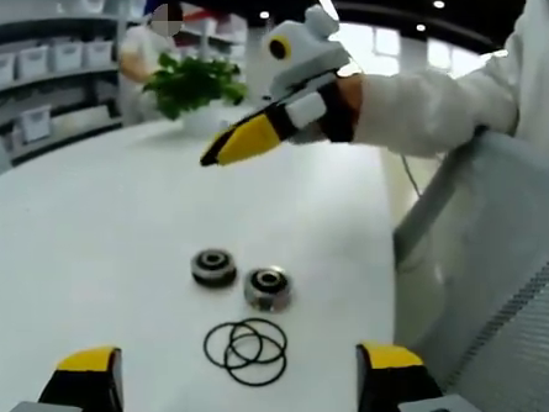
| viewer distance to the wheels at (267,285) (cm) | 21 |
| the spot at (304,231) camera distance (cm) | 33 |
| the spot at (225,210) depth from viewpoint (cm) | 37 |
